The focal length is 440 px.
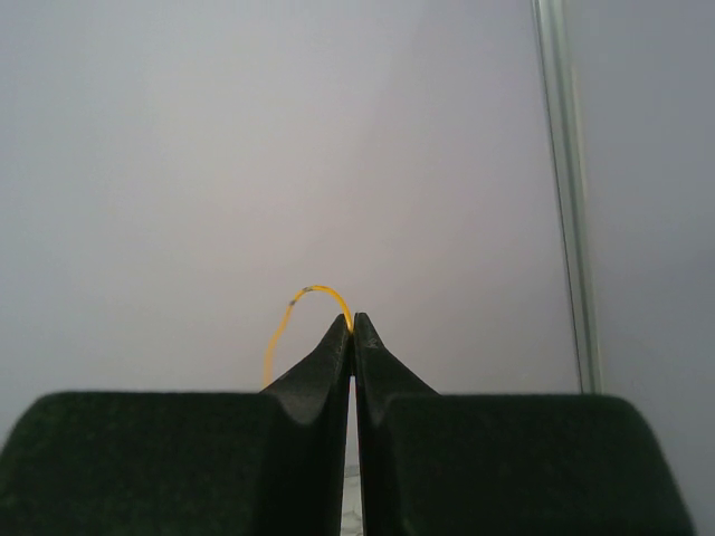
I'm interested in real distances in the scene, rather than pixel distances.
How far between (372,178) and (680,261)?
41.7 centimetres

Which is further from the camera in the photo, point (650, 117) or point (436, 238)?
point (436, 238)

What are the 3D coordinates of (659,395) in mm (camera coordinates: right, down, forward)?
(414, 173, 599)

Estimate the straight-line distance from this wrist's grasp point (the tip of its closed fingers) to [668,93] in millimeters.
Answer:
470

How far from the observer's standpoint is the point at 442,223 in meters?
0.721

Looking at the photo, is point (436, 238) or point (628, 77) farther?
point (436, 238)

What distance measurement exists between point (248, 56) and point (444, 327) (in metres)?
0.543

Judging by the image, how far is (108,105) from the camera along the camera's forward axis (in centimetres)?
63.1

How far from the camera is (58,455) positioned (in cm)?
3.0

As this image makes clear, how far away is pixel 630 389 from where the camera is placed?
0.683 m

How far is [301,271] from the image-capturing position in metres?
0.746

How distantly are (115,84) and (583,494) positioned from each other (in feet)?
2.459

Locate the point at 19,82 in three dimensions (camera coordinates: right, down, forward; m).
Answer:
(-0.482, -0.267, 0.615)

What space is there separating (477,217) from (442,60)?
0.244 meters

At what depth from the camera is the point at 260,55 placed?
0.615 m

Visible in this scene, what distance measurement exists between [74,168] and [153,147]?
0.129 m

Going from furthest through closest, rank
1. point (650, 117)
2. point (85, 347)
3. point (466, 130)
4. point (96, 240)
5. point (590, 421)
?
point (85, 347) → point (96, 240) → point (466, 130) → point (650, 117) → point (590, 421)

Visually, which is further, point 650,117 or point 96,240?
point 96,240

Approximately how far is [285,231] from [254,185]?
87 millimetres

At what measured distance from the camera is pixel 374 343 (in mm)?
111

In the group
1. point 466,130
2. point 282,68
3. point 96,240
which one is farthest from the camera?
point 96,240

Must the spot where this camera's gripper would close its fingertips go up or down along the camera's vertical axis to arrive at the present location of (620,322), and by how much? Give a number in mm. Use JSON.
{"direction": "down", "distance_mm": 61}

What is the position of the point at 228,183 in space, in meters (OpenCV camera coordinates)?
(-0.204, -0.135, 0.682)

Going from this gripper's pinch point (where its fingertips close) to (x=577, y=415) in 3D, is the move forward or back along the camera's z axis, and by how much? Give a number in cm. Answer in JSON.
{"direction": "back", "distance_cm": 11.6}

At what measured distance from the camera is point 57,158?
0.656 meters

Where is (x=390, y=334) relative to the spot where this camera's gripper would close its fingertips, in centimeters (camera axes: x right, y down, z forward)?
(6.1, 9.9, 65.2)

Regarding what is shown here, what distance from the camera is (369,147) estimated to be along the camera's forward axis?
0.670 m
